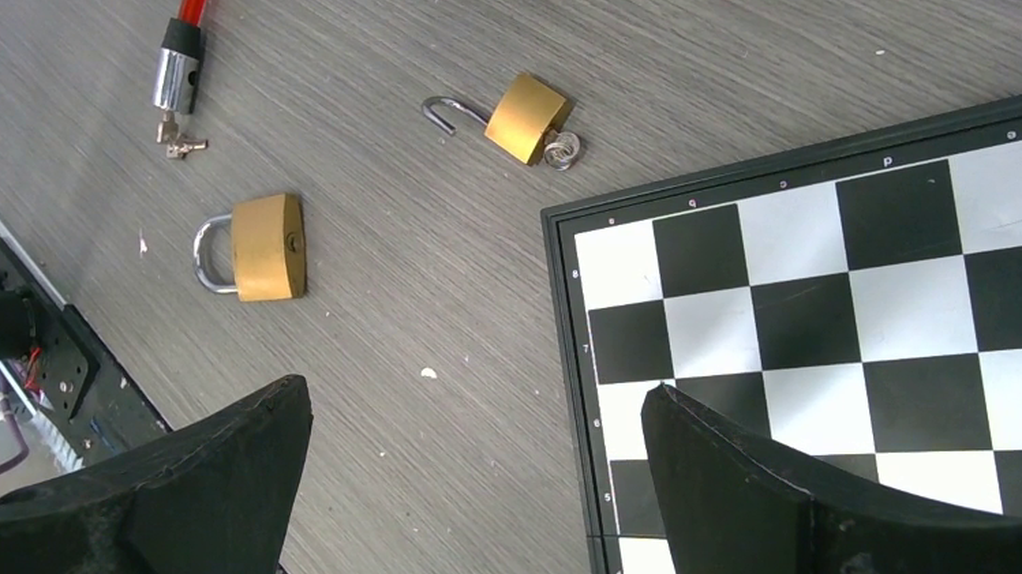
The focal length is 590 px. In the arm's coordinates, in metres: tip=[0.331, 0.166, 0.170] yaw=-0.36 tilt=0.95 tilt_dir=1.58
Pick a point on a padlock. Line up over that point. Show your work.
Padlock: pixel (265, 220)
Where the gripper would land: (617, 356)
Offset right in the image: about -0.226 m
Offset up in the image: about 0.078 m
Image right, in the arm's axes = (cos(yaw), sin(yaw)) = (cos(-0.36), sin(-0.36)) = (0.936, -0.352)
Image up, in the arm's axes = (-sin(yaw), cos(yaw)) = (0.352, 0.936)
Move = offset right * image right + offset up * image up = -0.226 * (0.936, -0.352) + 0.078 * (0.352, 0.936) = (-0.184, 0.153) m
Goal = tip + move = (0.331, 0.166) + (-0.184, 0.153) = (0.147, 0.319) m
Length of the move = sqrt((-0.184)^2 + 0.153^2) = 0.239 m
Lined up before the move (within 0.02 m)? 0.239 >= 0.02, so no
